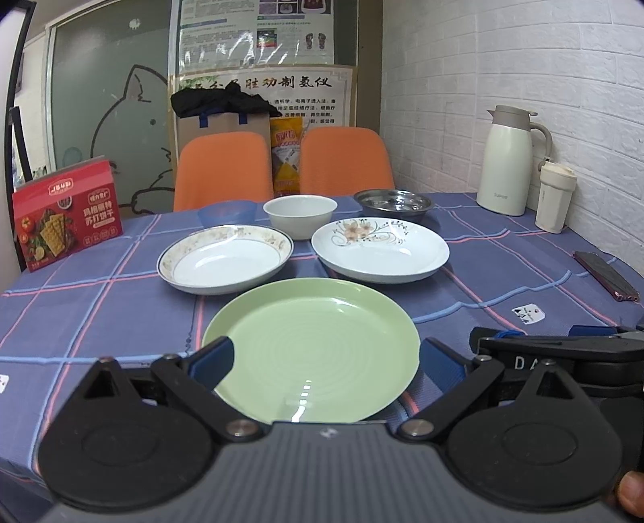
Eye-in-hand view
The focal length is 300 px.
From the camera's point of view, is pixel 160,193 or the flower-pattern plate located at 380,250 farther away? Pixel 160,193
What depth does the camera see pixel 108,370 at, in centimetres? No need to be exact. 7 cm
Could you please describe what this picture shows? A black gripper faces a cloth-covered table set with plates, bowls, a red box and a pale jug, with two orange chairs behind it.
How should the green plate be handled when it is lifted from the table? It should be gripped gently but securely by its rim and kept level, as it may be breakable.
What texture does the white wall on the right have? A raised brick pattern
